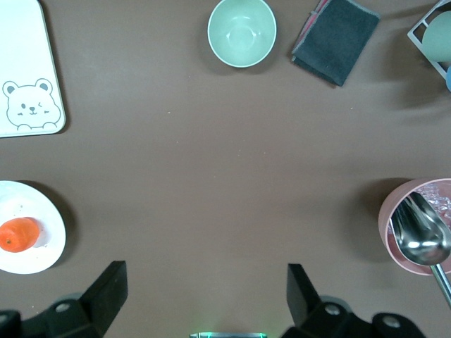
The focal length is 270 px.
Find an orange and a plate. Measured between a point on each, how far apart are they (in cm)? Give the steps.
Orange: pixel (19, 234), depth: about 57.7 cm
Plate: pixel (21, 201), depth: about 61.3 cm
Difference across the image: about 7.1 cm
Depth difference = 61.3 - 57.7 = 3.6 cm
Distance = sqrt(difference across the image^2 + depth difference^2) = sqrt(7.1^2 + 3.6^2) = 8.0 cm
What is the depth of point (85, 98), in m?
0.565
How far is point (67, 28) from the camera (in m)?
0.535
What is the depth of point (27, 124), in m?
0.578
